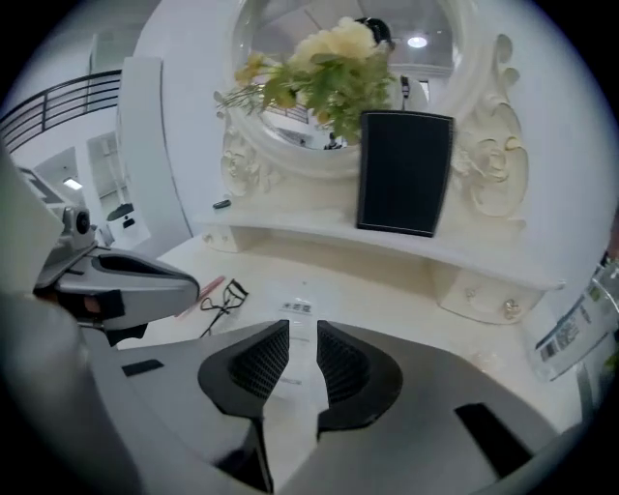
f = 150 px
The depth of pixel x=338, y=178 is 235 millimetres.
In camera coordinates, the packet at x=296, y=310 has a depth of 179 millimetres.
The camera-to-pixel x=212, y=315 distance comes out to 176 millimetres.
